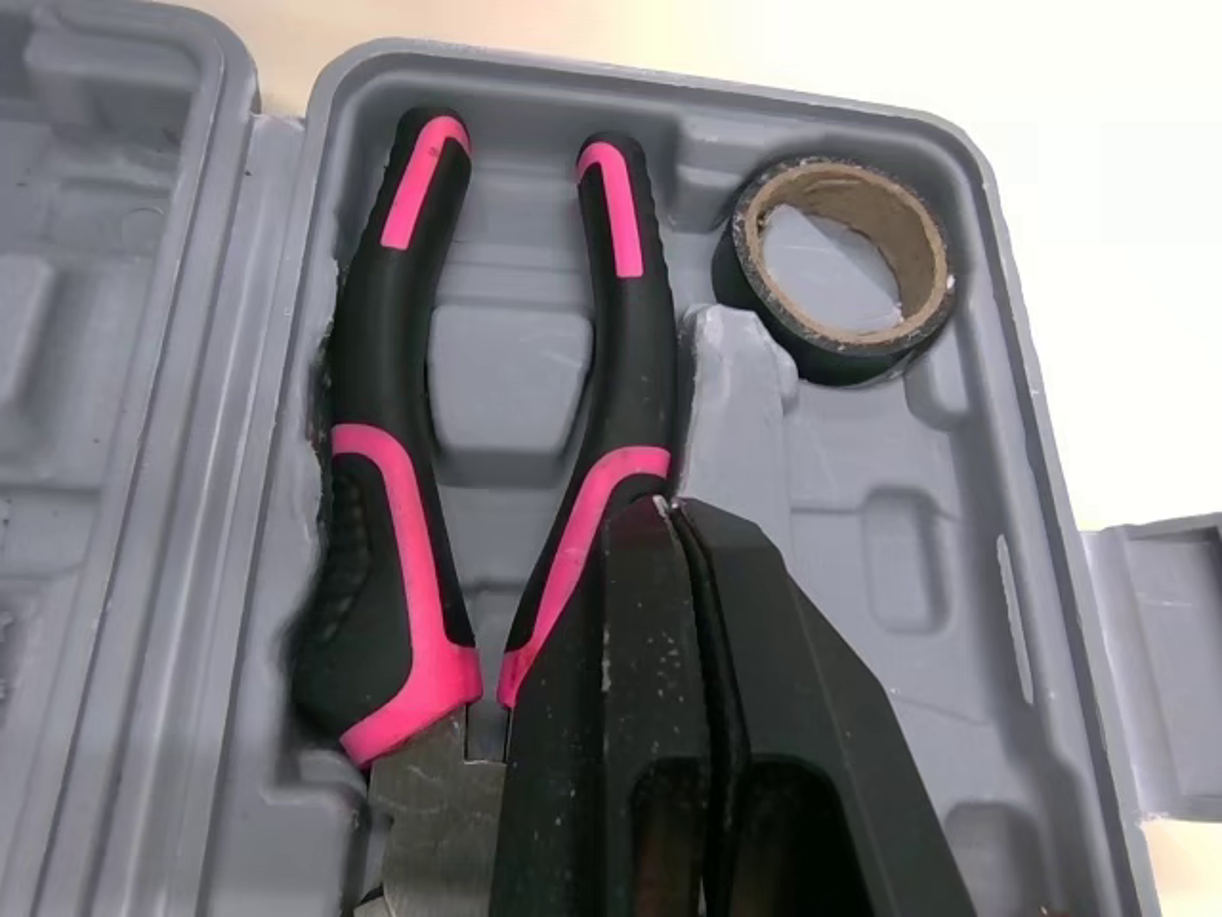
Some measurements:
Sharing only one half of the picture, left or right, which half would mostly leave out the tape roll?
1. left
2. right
1. left
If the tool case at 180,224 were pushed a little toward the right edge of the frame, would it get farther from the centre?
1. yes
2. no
2. no
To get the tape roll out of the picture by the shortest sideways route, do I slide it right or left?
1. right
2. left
1. right
